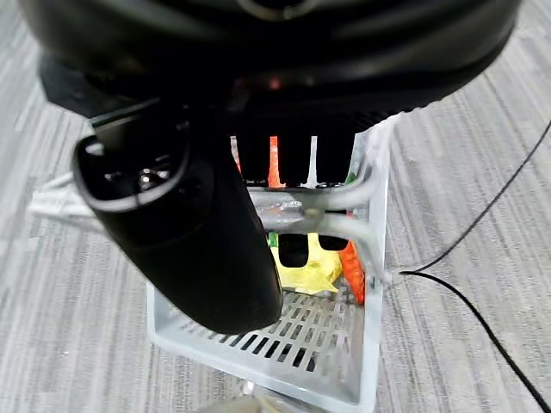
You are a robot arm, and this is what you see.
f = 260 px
Out of the spot at pixel (502, 144) and the spot at pixel (164, 288), which is closer in?
the spot at pixel (164, 288)
dist the spot at pixel (164, 288) to the spot at pixel (498, 86)?
~41.0 inches
Tell me how far into the scene the spot at pixel (505, 324) sits, measured from the camera.
~20.3 inches
What's the depth to the spot at pixel (184, 390)?
~21.9 inches
How far away from the viewer does the spot at pixel (498, 86) sit?
~29.4 inches
For the spot at pixel (324, 335) and the spot at pixel (21, 182), whose distance to the camera is larger?
the spot at pixel (21, 182)
